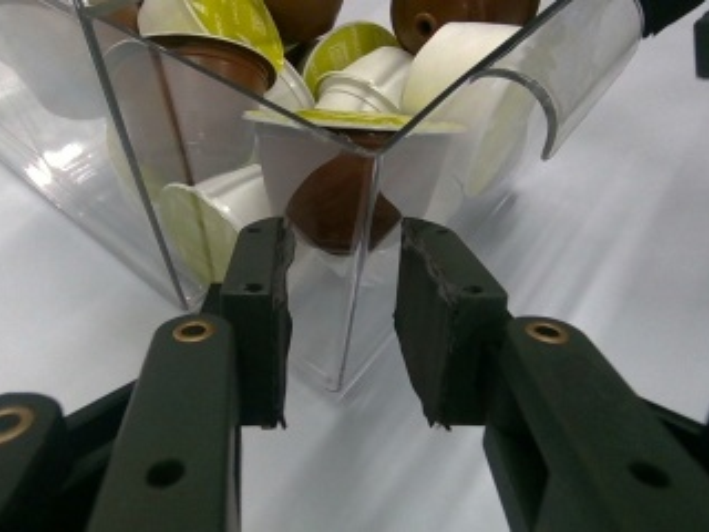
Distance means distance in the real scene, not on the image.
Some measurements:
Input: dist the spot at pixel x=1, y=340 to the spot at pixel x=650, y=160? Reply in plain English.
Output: About 303 mm, straight-line.
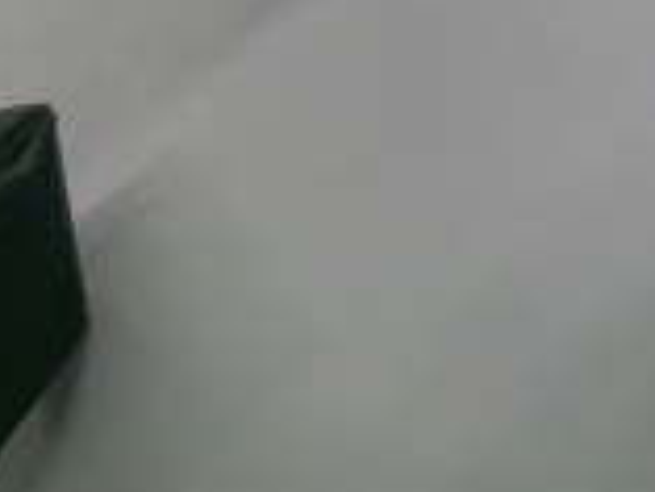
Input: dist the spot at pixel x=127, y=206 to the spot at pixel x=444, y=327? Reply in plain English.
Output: About 38 mm, straight-line.
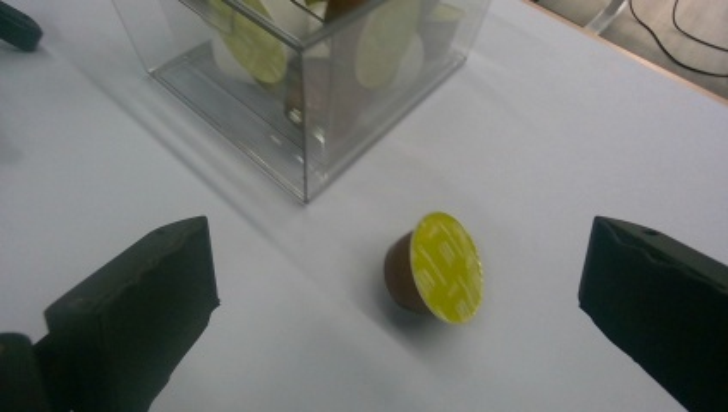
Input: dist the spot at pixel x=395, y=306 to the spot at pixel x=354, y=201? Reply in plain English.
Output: About 67 mm, straight-line.
